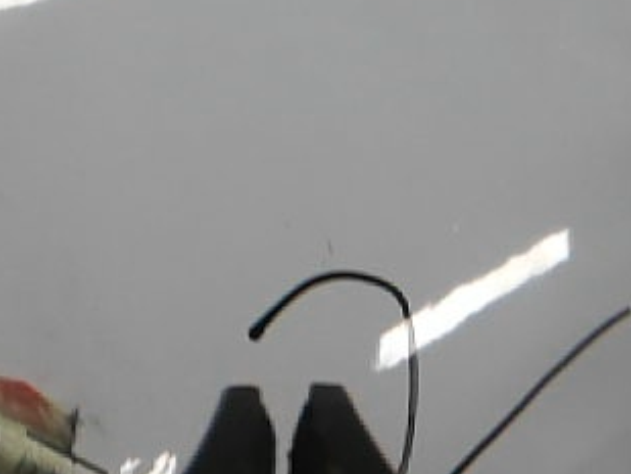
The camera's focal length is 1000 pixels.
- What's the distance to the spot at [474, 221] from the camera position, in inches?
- ~16.8 in
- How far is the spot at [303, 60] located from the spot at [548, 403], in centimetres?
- ~17.2 cm
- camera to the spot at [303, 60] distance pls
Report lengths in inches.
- ~16.0 in
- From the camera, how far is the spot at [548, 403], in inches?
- ~16.6 in
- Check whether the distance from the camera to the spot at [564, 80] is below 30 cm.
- no
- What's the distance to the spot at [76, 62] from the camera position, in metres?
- ~0.358 m
